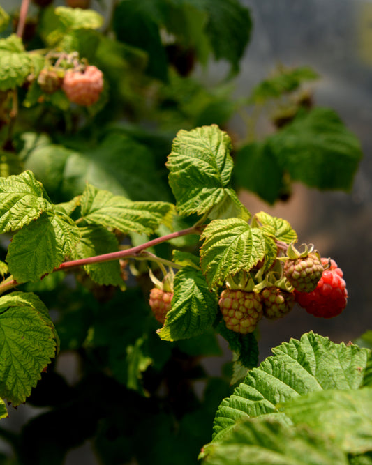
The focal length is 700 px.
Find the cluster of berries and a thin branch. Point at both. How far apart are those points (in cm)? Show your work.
Cluster of berries: pixel (278, 299), depth ≈ 26.3 cm
Thin branch: pixel (126, 251), depth ≈ 28.2 cm
Offset in the image plane ≈ 6.1 cm
Depth offset = 28.2 - 26.3 = 1.9 cm
Total distance = √(offset in the image plane² + depth offset²) = √(6.1² + 1.9²) = 6.4 cm
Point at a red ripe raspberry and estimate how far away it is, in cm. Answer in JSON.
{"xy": [326, 293], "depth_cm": 26.8}
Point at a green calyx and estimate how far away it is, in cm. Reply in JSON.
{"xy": [298, 254], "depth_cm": 26.2}
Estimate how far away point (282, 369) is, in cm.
25.8
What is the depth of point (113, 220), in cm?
28.8
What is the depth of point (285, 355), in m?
0.263
